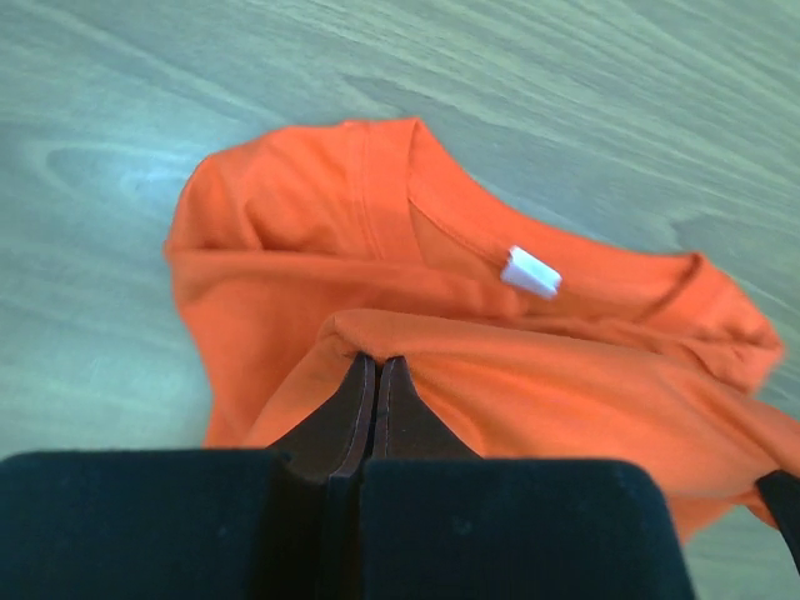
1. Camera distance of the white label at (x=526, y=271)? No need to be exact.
23 centimetres
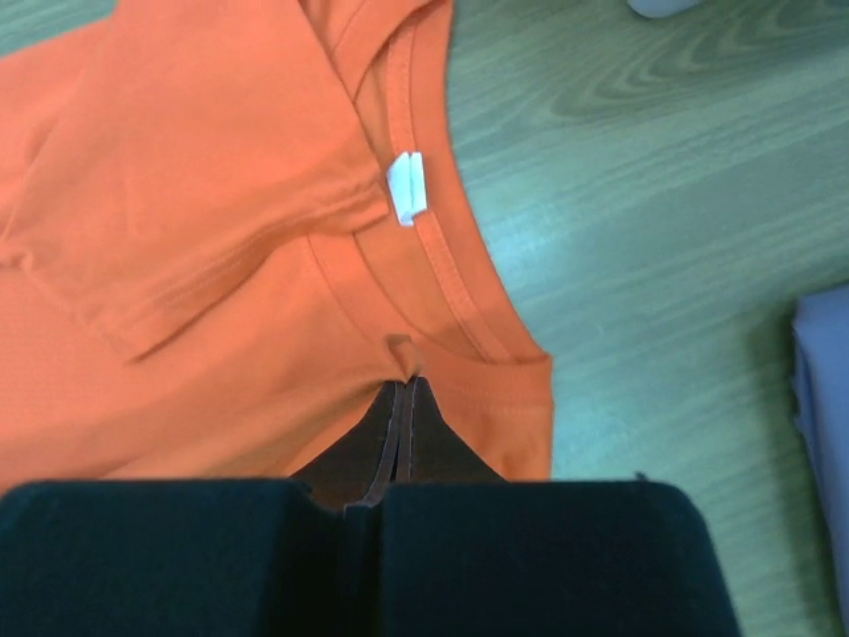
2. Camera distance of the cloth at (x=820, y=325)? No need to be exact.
22 centimetres
